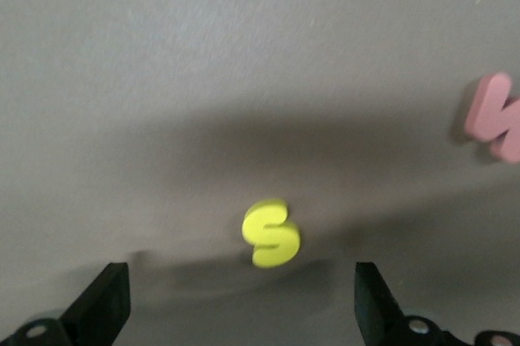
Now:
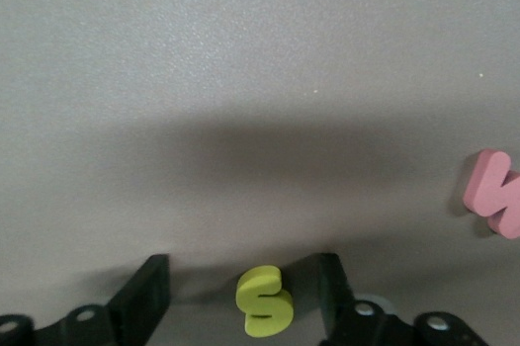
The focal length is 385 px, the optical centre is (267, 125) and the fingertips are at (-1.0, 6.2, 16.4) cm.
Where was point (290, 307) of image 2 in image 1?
[296, 237]
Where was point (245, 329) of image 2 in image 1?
[253, 261]
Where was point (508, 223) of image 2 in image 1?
[510, 147]
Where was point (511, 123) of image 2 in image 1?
[511, 46]
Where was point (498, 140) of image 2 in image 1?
[498, 65]
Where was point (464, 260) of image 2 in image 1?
[467, 189]
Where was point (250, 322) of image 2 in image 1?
[258, 254]
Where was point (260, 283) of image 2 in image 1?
[266, 213]
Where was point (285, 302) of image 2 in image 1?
[291, 232]
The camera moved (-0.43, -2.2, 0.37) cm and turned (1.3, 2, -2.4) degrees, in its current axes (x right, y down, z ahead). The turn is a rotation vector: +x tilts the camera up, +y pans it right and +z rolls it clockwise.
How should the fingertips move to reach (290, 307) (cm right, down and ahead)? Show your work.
In image 1: (296, 237)
Lens distortion: small
Without the rotation = (296, 237) rotated by (-1.3, -2, 2.4) degrees = (278, 247)
Shift in y = 247 - 307 = -60 px
Pixels from centre = 247 - 125 = 122 px
Depth = (focal length * move down - pixels from centre * move ahead) / shift = (385 * (-2.2) - 122 * 0.37) / (-60) = (-847 - 45.14) / (-60) = -892.14 / (-60) = 14.9 cm
Right of the camera = (x - centre x) * depth / focal length = (290 - 267) * 14.9 / 385 = 0.9 cm
Down from the camera = (y - centre y) * depth / focal length = (307 - 125) * 14.9 / 385 = 7.0 cm
From the fingertips = (right, down, depth) - fingertips = (0.9, 7.0, 14.9) - (-1.0, 6.2, 16.4) = (1.9, 0.8, -1.5) cm
Would closing now pinch that exact spot? yes
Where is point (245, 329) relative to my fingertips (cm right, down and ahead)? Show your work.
In image 1: (253, 261)
Lens distortion: small
Without the rotation = (253, 261) rotated by (-1.3, -2, 2.4) degrees = (233, 270)
Shift in y = 270 - 329 = -59 px
Pixels from centre = 270 - 125 = 145 px
Depth = (focal length * move down - pixels from centre * move ahead) / shift = (385 * (-2.2) - 145 * 0.37) / (-59) = (-847 - 53.65) / (-59) = -900.65 / (-59) = 15.3 cm
Right of the camera = (x - centre x) * depth / focal length = (245 - 267) * 15.3 / 385 = -0.9 cm
Down from the camera = (y - centre y) * depth / focal length = (329 - 125) * 15.3 / 385 = 8.1 cm
From the fingertips = (right, down, depth) - fingertips = (-0.9, 8.1, 15.3) - (-1.0, 6.2, 16.4) = (0.1, 1.9, -1.1) cm
Would closing now pinch that exact spot? no
